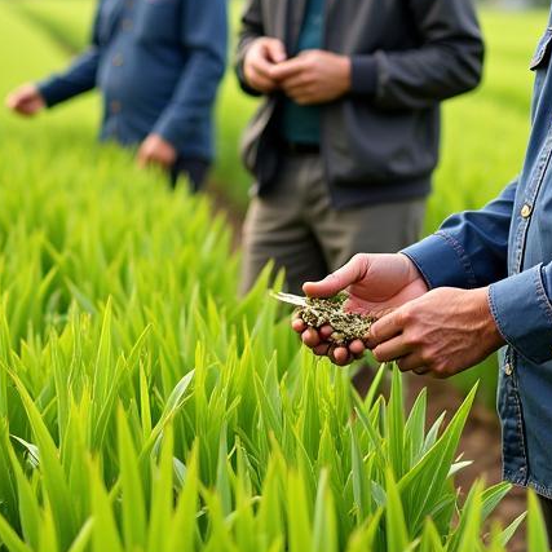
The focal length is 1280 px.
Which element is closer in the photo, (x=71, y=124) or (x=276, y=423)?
(x=276, y=423)

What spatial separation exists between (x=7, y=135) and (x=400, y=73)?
4653mm

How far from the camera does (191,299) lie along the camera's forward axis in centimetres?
314

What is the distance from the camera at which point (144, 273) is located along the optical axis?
11.9 feet

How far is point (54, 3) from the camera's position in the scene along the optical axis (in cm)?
4988

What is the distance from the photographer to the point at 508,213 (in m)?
2.52

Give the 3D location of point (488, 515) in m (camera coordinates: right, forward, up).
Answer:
(0.35, 2.15, -0.39)

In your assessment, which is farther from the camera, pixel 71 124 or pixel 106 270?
pixel 71 124

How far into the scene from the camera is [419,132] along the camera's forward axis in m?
4.29

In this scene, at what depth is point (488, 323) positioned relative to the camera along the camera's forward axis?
2.07 meters

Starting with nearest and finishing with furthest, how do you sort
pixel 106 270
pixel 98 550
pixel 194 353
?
pixel 98 550, pixel 194 353, pixel 106 270

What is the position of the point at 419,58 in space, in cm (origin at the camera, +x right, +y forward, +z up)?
(46, 405, 69)

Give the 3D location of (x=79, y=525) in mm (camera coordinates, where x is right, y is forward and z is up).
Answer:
(-283, 1878, -357)

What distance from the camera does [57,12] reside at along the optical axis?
41033 mm

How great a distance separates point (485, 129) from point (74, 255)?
7553mm

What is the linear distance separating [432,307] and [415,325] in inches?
1.6

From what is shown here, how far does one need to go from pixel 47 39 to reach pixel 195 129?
2694cm

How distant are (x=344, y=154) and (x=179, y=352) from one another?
1563mm

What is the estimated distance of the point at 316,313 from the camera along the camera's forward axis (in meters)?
2.29

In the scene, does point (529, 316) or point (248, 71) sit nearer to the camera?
point (529, 316)

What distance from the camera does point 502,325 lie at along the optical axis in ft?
6.68

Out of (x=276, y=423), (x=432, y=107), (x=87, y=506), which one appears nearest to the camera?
(x=87, y=506)

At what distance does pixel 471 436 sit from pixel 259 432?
3.82m
